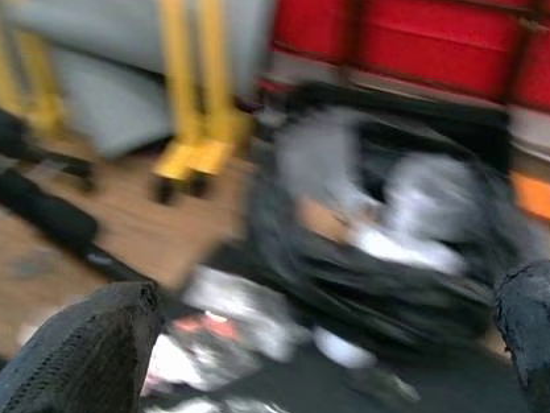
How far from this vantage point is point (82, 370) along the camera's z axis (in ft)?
0.245

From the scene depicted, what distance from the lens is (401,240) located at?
95.8cm

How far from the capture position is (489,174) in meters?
0.953

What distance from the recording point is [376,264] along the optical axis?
2.966 feet

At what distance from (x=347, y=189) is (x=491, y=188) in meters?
0.267

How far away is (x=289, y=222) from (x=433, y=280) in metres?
0.258

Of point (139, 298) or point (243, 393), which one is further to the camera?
point (243, 393)

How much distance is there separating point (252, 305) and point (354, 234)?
242mm

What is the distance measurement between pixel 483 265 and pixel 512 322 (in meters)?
0.885

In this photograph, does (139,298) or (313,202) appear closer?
(139,298)

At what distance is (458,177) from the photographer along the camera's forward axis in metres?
0.954

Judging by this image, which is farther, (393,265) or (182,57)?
(182,57)

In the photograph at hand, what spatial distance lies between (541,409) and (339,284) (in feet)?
2.701

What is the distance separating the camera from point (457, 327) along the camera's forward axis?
903 mm

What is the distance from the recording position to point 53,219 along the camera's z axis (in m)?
0.927

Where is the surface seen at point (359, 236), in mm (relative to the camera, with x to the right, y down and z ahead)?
(160, 57, 1023)

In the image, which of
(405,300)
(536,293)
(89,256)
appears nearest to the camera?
(536,293)

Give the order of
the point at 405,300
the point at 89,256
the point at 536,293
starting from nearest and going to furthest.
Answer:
the point at 536,293 < the point at 405,300 < the point at 89,256

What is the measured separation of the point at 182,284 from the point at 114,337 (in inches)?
41.67

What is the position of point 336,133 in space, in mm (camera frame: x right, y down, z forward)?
(118, -139, 1020)

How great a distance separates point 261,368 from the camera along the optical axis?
976 mm

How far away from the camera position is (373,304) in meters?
0.912

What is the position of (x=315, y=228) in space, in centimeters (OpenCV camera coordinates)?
(7.7, 4.2, 102.3)
